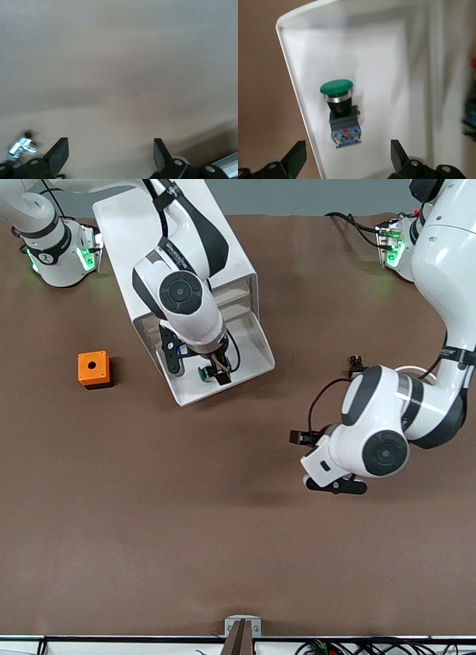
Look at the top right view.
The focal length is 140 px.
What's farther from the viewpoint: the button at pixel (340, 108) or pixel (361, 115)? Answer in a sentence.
Pixel (361, 115) is more distant.

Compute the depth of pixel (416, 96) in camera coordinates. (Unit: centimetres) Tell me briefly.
Looks like 22.8 centimeters.

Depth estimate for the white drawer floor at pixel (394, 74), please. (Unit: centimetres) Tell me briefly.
Close to 22.4 centimeters.

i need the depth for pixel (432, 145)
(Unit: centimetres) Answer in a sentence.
It's 24.1 centimeters away.

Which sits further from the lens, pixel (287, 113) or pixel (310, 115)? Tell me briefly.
Probably pixel (287, 113).

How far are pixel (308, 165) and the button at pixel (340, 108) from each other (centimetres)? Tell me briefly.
Around 19.9 centimeters, point to point.

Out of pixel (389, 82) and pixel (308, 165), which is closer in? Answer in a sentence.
Pixel (389, 82) sits closer.

